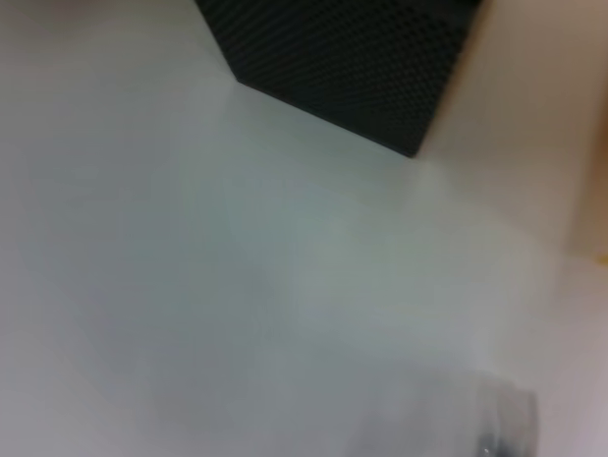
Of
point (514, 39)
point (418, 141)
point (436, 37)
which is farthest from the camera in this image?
point (514, 39)

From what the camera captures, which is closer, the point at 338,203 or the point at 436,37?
the point at 436,37

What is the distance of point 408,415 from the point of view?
0.20 meters

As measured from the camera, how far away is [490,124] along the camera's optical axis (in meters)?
0.21

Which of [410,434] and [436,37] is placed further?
[410,434]

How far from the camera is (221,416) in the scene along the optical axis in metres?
0.20

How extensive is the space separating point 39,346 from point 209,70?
11.4cm

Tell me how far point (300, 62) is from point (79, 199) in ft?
0.33

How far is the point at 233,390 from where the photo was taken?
0.20 m

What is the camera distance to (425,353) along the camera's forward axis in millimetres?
200

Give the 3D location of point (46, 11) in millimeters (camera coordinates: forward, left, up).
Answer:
(225, 96, 81)

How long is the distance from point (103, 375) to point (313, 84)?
0.399ft

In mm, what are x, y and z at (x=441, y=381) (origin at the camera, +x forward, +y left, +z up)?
(198, -46, -51)

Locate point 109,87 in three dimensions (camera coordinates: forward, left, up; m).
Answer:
(0.220, 0.071, 0.051)

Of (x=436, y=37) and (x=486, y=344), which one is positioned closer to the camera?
(x=436, y=37)

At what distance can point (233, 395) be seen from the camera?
0.665 ft

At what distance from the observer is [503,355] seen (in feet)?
0.65

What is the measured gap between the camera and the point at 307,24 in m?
0.14

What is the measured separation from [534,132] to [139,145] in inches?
5.49

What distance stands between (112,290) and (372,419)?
0.10 metres

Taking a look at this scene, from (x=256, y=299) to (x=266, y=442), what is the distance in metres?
0.05

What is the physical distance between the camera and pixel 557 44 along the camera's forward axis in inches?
8.26

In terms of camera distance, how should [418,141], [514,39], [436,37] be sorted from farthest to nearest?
[514,39], [418,141], [436,37]
